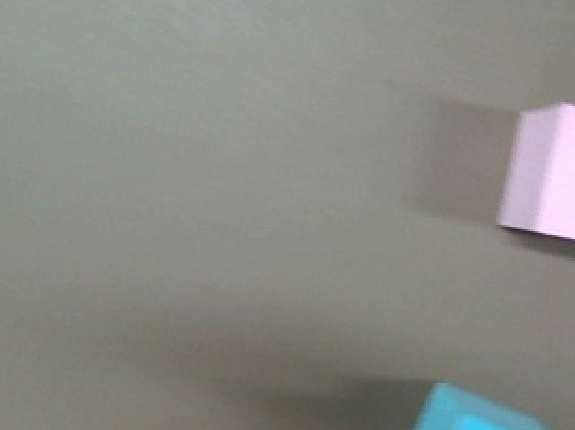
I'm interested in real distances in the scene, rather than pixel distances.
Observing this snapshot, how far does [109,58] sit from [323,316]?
167mm

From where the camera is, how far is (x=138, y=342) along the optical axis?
0.431 meters

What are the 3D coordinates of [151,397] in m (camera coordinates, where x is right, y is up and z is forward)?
(-0.071, -0.096, 0.433)

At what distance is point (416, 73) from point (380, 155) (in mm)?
46

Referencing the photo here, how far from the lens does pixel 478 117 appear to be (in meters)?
0.425

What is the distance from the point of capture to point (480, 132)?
425mm

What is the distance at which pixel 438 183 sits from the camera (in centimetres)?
42.7

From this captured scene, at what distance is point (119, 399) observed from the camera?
1.421 ft

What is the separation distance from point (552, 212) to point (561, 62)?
0.099 meters

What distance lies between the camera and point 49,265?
42.8 cm

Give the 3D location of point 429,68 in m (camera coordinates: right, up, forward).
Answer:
(0.073, 0.074, 0.423)

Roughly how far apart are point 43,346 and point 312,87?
0.626 feet

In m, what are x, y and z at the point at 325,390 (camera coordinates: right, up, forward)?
(0.021, -0.094, 0.434)

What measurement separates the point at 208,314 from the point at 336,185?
94 mm

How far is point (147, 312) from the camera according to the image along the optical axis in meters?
0.430

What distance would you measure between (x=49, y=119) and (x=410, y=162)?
18.1 cm

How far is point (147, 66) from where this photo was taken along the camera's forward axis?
421 millimetres

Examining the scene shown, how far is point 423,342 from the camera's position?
43.3 centimetres
